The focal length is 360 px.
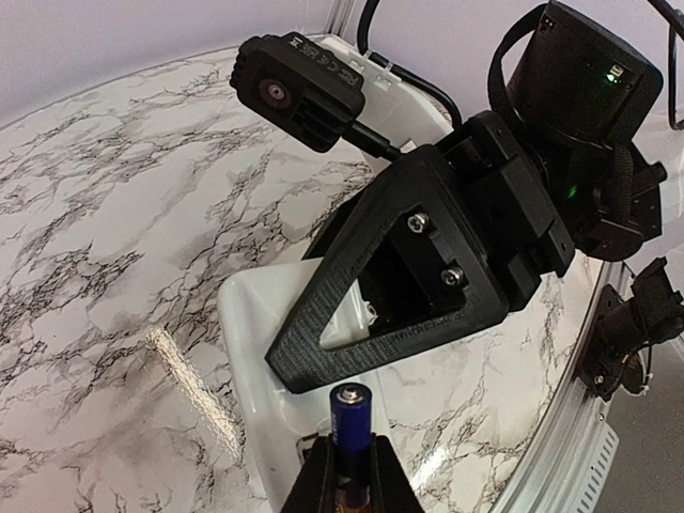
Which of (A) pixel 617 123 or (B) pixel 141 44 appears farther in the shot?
(B) pixel 141 44

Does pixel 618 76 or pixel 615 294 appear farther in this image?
pixel 615 294

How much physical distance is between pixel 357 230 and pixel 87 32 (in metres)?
0.549

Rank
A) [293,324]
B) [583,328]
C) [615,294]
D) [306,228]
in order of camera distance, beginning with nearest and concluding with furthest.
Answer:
1. [293,324]
2. [306,228]
3. [583,328]
4. [615,294]

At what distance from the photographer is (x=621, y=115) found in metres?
0.114

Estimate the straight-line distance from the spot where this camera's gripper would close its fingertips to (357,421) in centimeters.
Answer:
2.0

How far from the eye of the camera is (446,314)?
112mm

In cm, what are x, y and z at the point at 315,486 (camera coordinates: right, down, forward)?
(-0.7, 4.7, 6.7)

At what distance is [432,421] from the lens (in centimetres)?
28.8

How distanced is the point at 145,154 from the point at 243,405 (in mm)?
364

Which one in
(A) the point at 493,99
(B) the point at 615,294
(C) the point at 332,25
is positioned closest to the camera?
(A) the point at 493,99

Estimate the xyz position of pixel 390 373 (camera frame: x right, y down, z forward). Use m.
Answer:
(0.037, 0.095, 0.304)

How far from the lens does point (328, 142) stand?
0.461ft

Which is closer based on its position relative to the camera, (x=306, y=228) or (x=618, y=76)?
(x=618, y=76)

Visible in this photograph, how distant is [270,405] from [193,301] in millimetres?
214

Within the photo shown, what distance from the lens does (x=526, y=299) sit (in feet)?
0.376

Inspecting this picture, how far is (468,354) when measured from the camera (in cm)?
33.6

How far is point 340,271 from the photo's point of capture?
0.106 metres

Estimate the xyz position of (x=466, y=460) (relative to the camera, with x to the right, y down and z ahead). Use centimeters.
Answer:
(10.4, 17.3, 27.5)

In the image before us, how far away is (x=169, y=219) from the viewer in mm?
322

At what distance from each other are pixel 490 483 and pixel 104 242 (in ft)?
1.378

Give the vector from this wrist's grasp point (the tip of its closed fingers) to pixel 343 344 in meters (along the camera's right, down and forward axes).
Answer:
(-0.003, -0.029, 0.014)

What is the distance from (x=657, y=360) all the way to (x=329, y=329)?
23.56 inches

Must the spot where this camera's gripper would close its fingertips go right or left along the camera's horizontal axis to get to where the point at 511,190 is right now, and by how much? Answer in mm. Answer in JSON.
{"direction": "right", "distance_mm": 50}

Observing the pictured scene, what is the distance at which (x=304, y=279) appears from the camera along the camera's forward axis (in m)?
0.113

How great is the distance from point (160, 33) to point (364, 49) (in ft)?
1.721

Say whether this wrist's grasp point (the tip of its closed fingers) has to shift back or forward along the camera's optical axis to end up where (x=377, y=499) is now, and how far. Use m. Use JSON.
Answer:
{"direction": "back", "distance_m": 0.029}
